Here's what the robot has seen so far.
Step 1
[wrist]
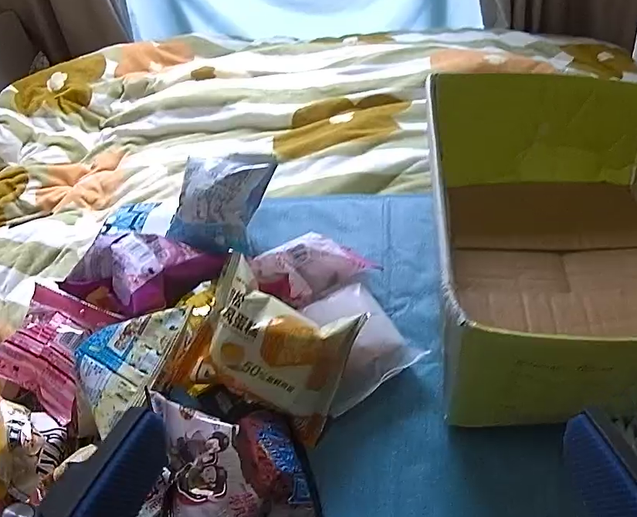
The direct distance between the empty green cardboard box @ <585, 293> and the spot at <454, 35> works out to 1.054m.
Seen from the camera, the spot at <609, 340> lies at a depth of 0.201m.
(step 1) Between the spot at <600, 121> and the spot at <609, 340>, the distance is 0.305m.
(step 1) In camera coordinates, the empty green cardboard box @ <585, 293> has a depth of 0.360m.
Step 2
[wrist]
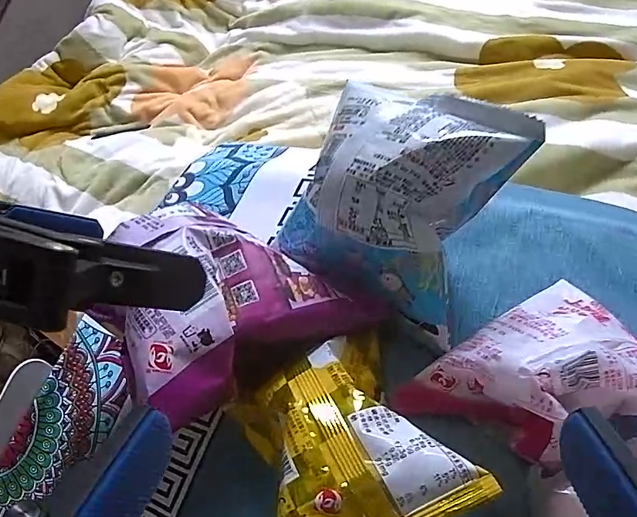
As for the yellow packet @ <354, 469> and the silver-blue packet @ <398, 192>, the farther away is the silver-blue packet.
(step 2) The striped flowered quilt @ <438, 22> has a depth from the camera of 0.714m.
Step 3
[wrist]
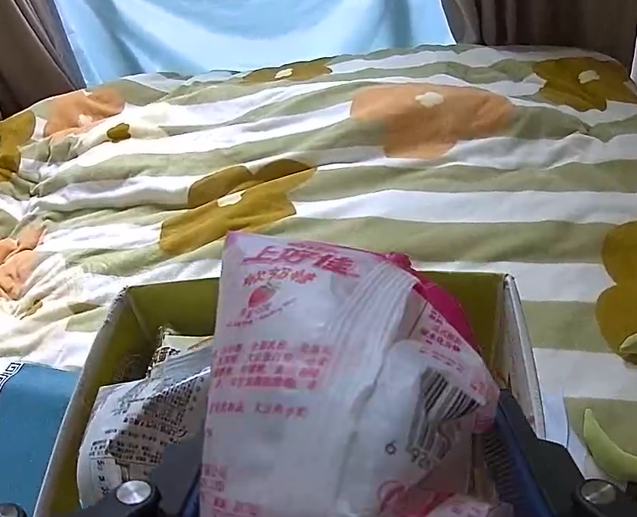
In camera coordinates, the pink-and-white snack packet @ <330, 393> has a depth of 0.079m.
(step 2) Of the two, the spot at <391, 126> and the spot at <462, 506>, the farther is the spot at <391, 126>.
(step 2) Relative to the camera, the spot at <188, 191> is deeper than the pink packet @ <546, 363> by 0.188m.
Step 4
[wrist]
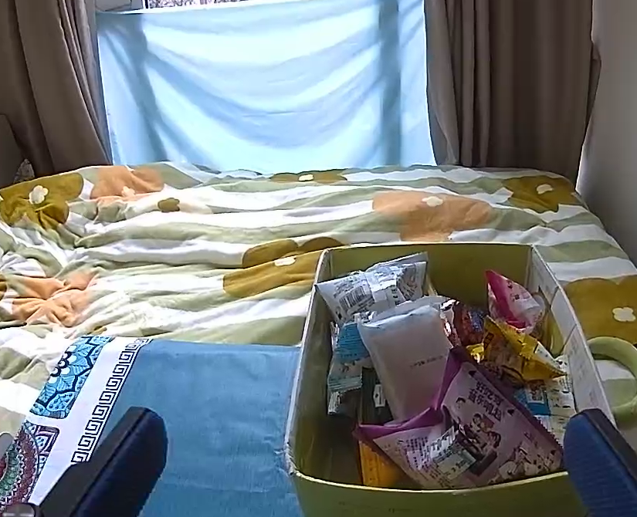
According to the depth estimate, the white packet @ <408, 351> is 0.355m from the camera.
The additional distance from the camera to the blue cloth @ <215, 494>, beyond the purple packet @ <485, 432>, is 0.134m.
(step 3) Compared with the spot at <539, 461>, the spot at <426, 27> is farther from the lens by 1.157m.
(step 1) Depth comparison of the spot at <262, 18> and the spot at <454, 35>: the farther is the spot at <262, 18>.
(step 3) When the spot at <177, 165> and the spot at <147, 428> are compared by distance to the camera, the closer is the spot at <147, 428>.
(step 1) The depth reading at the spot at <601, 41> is 1.189m.
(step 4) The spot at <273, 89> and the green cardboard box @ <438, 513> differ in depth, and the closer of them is the green cardboard box @ <438, 513>.
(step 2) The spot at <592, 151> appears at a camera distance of 0.463m.
